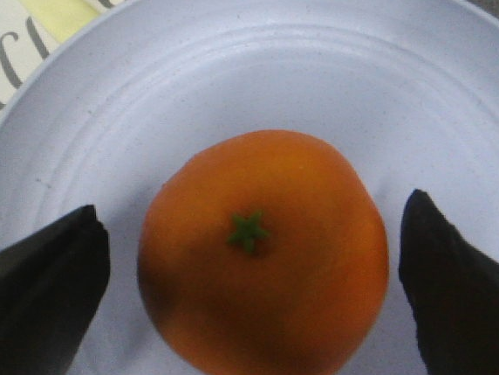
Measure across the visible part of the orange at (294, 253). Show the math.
Actual span: about 6.5 cm
Opposite edges: (139, 253), (386, 253)
Apparent span = 386 - 139 = 247 px
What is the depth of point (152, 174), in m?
0.175
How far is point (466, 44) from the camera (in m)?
0.168
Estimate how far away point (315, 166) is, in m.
0.113
